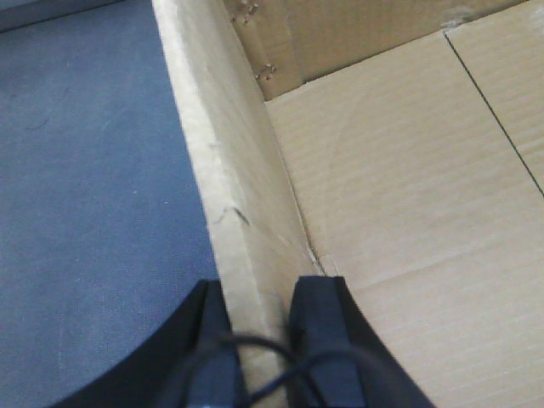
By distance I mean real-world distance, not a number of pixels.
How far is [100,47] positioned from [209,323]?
760 millimetres

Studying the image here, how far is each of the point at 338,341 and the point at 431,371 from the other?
8.00 inches

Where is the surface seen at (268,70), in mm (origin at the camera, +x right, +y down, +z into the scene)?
(4, -83, 304)

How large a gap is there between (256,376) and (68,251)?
527mm

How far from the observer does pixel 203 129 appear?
110 millimetres

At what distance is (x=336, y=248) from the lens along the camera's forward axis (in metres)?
0.283

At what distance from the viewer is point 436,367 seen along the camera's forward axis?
0.810 feet

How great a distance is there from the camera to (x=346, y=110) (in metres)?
0.321

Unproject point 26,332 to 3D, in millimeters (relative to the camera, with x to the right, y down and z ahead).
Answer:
(-278, 174, 500)

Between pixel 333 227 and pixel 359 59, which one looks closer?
pixel 333 227

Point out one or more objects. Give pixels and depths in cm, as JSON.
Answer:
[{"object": "carton", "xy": [408, 195], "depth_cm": 28.8}, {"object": "conveyor", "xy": [94, 170], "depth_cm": 60.3}]

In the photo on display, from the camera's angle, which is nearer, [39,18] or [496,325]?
[496,325]

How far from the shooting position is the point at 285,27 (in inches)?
11.26

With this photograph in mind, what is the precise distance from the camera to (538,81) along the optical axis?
0.285 meters

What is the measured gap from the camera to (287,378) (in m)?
0.082

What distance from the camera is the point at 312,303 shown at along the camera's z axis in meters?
0.091

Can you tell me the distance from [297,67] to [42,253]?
433 millimetres
